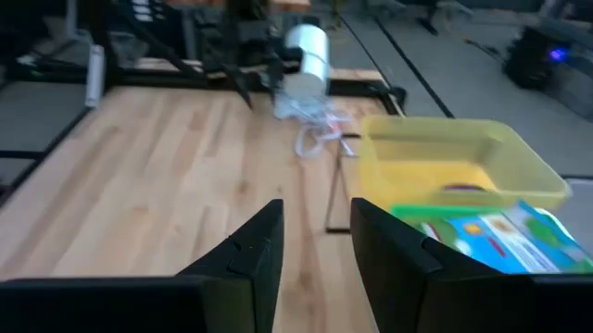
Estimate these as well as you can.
Report the depth value at the crayon box @ [491, 239]. [centimeters] Tell me briefly. I'd estimate 24.4 cm.
Please identify which of the point at [46, 188] and the point at [459, 79] is nearest the camera. Tell me briefly. The nearer one is the point at [46, 188].
The point at [293, 187] is how far from the camera? [centimeters] Tell me briefly. That's 56.7 cm.
how far is the point at [293, 187] from the crayon box @ [491, 239] in real life
[centimeters] Tell me briefly. Just about 36.2 cm.
Is the point at [207, 199] at a shallower depth than the point at [347, 151]? (Y/N) Y.
Work out how far the point at [299, 118] is from the camera's viewpoint. [centimeters] Tell me briefly. Depth: 71.7 cm.
Estimate the camera's range to the point at [297, 43]. [centimeters] Tell me briefly. 68.4 cm from the camera.
Compute the norm of the vector from the point at [207, 199] to the point at [459, 79]. [centimeters] Tell me briefly. approx 333.0 cm
